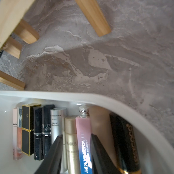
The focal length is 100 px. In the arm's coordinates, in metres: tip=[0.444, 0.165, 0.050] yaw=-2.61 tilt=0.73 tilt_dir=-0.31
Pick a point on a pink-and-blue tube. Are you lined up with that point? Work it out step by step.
Pink-and-blue tube: at (82, 129)
Going straight down, the gripper lands at: (87, 137)
Error right in the picture ≈ -0.007 m
Error up in the picture ≈ 0.006 m
Picture right, in the arm's axes = (cos(yaw), sin(yaw)) = (cos(-2.61), sin(-2.61)) = (-0.862, -0.507)
Picture up, in the arm's axes = (-sin(yaw), cos(yaw)) = (0.507, -0.862)
Move = error right · picture right + error up · picture up = -0.007 · (-0.862, -0.507) + 0.006 · (0.507, -0.862) = (0.009, -0.002) m
Goal = tip + move = (0.444, 0.165) + (0.009, -0.002) = (0.453, 0.163) m
Distance to move = √(0.009² + (-0.002)²) = 0.009 m
Lined up (within 0.02 m)? 0.009 < 0.02, so yes
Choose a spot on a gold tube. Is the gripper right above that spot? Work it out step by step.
Gold tube: at (71, 132)
Going straight down, the gripper lands at: (87, 137)
Error right in the picture ≈ -0.022 m
Error up in the picture ≈ -0.001 m
Picture right, in the arm's axes = (cos(yaw), sin(yaw)) = (cos(-2.61), sin(-2.61)) = (-0.862, -0.507)
Picture up, in the arm's axes = (-sin(yaw), cos(yaw)) = (0.507, -0.862)
Move = error right · picture right + error up · picture up = -0.022 · (-0.862, -0.507) + (-0.001) · (0.507, -0.862) = (0.018, 0.012) m
Goal = tip + move = (0.444, 0.165) + (0.018, 0.012) = (0.462, 0.177) m
Distance to move = √(0.018² + 0.012²) = 0.022 m
Lined up (within 0.02 m)? 0.022 ≥ 0.02, so no
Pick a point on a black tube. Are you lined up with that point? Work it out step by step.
Black tube: at (126, 135)
Going straight down, the gripper lands at: (87, 137)
Error right in the picture ≈ 0.037 m
Error up in the picture ≈ 0.007 m
Picture right, in the arm's axes = (cos(yaw), sin(yaw)) = (cos(-2.61), sin(-2.61)) = (-0.862, -0.507)
Picture up, in the arm's axes = (-sin(yaw), cos(yaw)) = (0.507, -0.862)
Move = error right · picture right + error up · picture up = 0.037 · (-0.862, -0.507) + 0.007 · (0.507, -0.862) = (-0.028, -0.025) m
Goal = tip + move = (0.444, 0.165) + (-0.028, -0.025) = (0.416, 0.140) m
Distance to move = √((-0.028)² + (-0.025)²) = 0.038 m
Lined up (within 0.02 m)? 0.038 ≥ 0.02, so no
